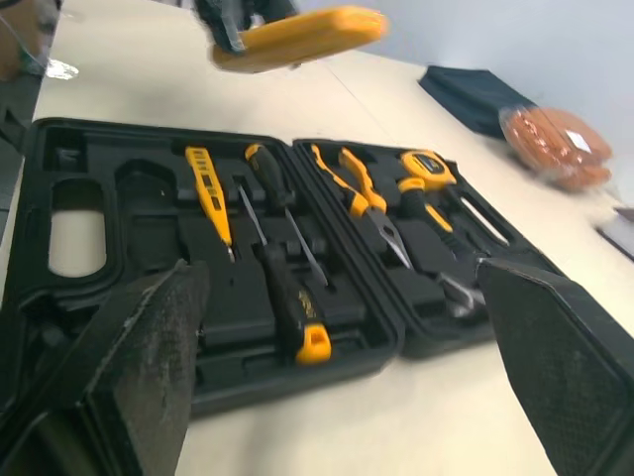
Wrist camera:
1. What's the z-distance of the surface at (334,426) from the camera? (in inches)
7.9 in
2. distance from camera to the surface at (437,174)? (in inches)
16.1 in
3. distance from the surface at (381,431) to the surface at (437,174)? (in inches)
11.0 in
4. Camera-wise, the surface at (364,200) or the surface at (289,443), which is closer?
The surface at (289,443)
5. Of the surface at (45,152) and the surface at (211,364), which lies nearer to the camera?
The surface at (211,364)
6. From where this photo was taken, how far away is the surface at (381,431)? (in inches)
8.1 in
